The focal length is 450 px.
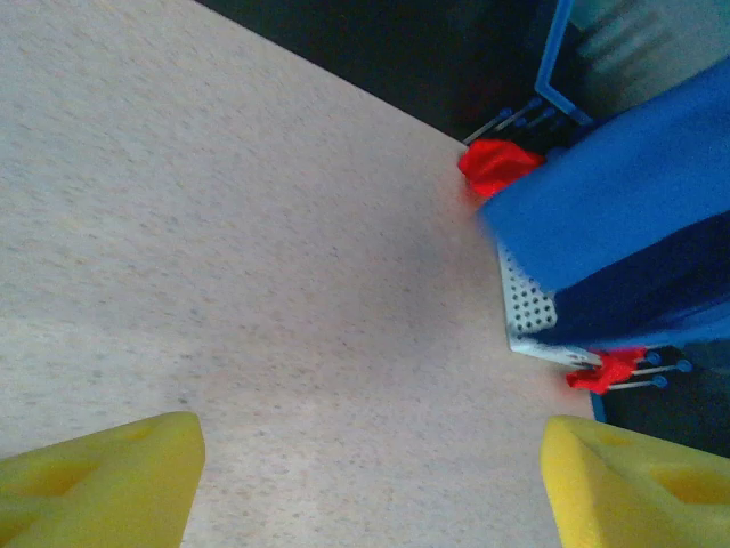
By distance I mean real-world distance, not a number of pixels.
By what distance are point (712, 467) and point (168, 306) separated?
363 millimetres

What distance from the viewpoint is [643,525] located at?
0.198 feet

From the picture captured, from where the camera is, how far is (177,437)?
8.3 cm

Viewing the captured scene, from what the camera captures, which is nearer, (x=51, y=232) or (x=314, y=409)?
(x=51, y=232)

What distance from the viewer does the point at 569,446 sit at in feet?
0.267

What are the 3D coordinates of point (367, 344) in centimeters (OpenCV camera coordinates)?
(0.3, 7.6, 47.5)

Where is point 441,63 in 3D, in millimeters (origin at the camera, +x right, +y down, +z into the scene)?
(100, -274, 576)

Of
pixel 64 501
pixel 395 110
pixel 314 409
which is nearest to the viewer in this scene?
pixel 64 501

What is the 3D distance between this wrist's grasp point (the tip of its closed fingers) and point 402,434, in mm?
397

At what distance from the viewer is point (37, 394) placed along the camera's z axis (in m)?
0.292

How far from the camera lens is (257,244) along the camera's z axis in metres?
0.431

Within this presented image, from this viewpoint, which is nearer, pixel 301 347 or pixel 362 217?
pixel 301 347

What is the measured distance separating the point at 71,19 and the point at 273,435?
0.405 meters

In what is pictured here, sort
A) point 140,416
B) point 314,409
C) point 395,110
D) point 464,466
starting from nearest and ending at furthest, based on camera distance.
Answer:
1. point 140,416
2. point 314,409
3. point 464,466
4. point 395,110

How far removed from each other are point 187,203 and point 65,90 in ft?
0.429

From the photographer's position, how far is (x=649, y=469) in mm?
69

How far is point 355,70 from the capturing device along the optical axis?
1.902 feet

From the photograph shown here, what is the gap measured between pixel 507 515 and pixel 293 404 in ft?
1.013

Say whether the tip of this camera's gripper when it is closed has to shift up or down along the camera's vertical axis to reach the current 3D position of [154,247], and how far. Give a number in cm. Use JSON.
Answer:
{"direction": "up", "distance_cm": 5.6}

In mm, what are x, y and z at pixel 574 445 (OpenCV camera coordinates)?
(38, 31, 79)

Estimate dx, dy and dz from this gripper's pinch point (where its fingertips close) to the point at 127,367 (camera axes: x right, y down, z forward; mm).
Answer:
(-179, 36, 236)

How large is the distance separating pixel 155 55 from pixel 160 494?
46.4 centimetres

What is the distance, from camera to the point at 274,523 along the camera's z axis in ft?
1.172

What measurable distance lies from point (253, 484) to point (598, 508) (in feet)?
1.116

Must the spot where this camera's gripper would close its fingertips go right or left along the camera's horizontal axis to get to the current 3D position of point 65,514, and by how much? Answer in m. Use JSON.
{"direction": "left", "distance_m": 0.041}

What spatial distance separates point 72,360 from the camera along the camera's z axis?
30.9cm

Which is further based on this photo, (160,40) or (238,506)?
(160,40)
